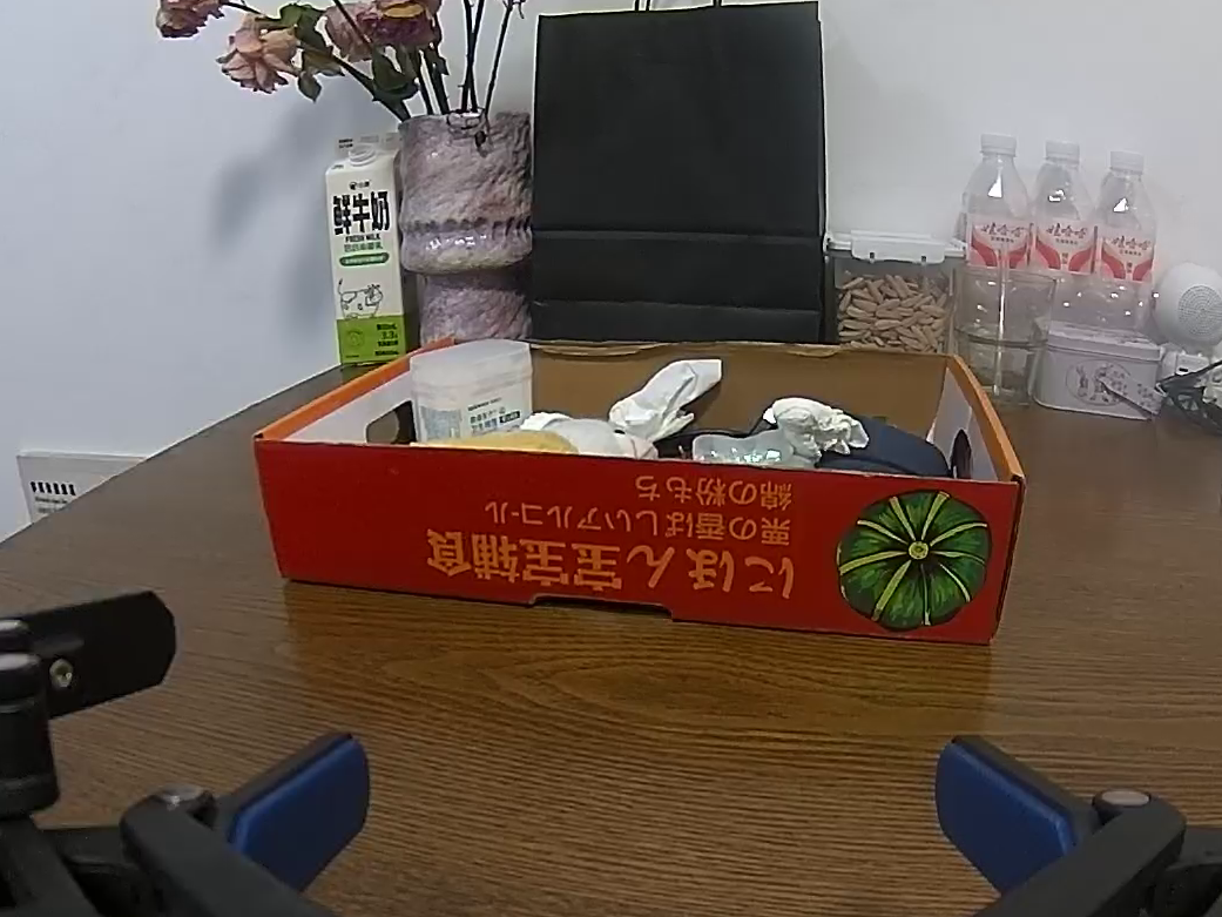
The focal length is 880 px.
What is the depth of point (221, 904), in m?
0.065
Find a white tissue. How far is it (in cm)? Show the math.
Pixel: (814, 425)
Endpoints: (782, 398), (851, 451)
Size in pixels = √((851 - 782)² + (451 - 398)²) = 87 px
Actual size ≈ 4.0 cm
Depth = focal length × actual size / size in pixels = 880 × 4.0 / 87 = 40.5 cm
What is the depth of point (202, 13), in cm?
63.4
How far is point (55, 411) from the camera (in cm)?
110.5
